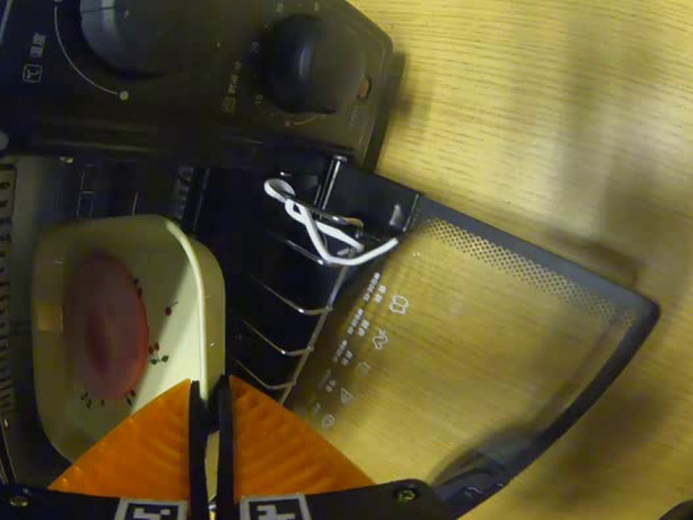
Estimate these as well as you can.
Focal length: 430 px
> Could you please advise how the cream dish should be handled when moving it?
Grip it firmly by the rim and keep it level so the pink item on it doesn't slide off.
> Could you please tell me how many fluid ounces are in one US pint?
There are 16 US fluid ounces in one US pint.
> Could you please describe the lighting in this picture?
Dim, with a warm yellowish tint.
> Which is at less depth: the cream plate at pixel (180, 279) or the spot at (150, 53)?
the spot at (150, 53)
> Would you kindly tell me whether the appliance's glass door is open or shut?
It is open.
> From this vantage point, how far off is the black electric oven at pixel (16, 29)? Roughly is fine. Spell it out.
two inches
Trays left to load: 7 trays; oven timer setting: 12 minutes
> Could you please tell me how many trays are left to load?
There are 7 trays left to load.
